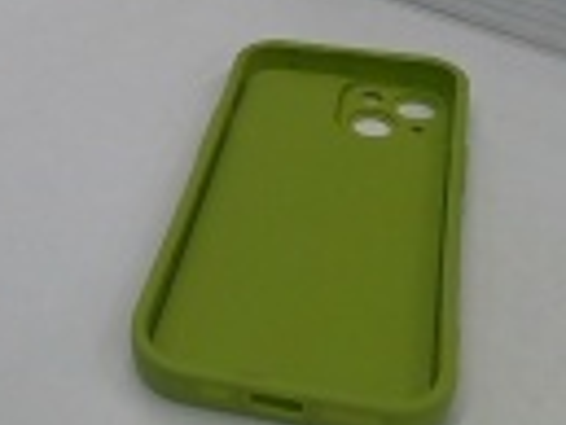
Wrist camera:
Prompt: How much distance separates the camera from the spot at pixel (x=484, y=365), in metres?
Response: 0.242m.

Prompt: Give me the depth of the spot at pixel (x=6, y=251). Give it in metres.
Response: 0.261m.

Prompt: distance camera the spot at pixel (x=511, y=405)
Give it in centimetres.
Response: 23.3cm.

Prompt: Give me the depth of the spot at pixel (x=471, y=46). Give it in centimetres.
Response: 36.0cm.

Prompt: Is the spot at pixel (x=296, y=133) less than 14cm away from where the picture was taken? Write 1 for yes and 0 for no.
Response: 0

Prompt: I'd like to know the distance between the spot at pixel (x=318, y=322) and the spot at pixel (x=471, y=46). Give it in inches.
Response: 6.1in.

